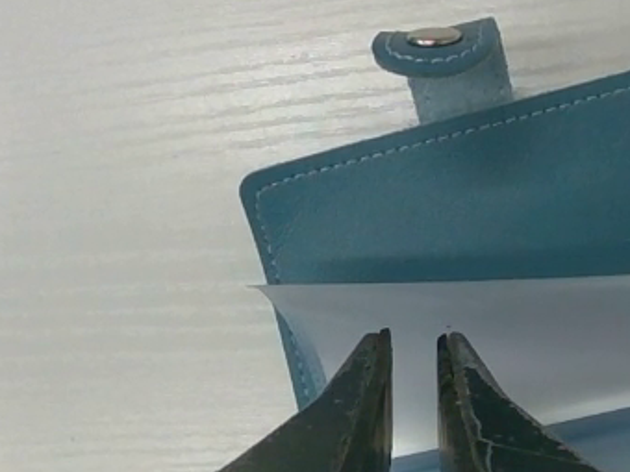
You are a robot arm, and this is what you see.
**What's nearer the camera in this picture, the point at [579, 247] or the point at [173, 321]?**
The point at [579, 247].

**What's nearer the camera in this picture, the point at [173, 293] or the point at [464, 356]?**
The point at [464, 356].

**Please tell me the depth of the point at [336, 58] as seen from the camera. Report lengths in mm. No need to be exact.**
Approx. 196 mm.

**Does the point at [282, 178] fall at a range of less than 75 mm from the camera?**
No.

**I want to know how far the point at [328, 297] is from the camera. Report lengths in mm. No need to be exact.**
Approx. 180 mm.

